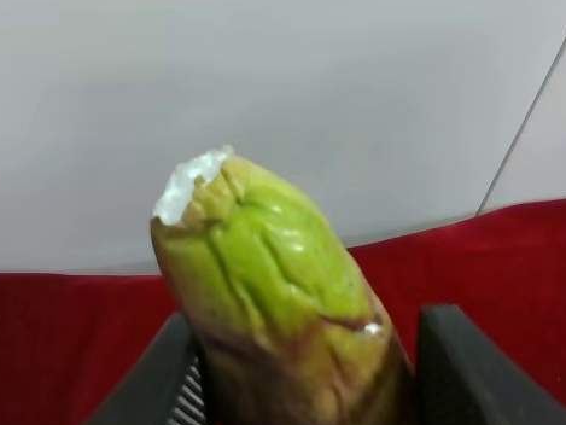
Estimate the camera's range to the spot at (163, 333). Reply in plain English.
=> About 10.8 cm.
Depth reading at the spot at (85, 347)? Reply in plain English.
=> Approximately 44.1 cm.
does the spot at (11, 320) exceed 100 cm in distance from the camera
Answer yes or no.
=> No.
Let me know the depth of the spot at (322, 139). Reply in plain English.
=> Roughly 47.2 cm.
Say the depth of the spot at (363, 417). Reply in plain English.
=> Its depth is about 10.2 cm.
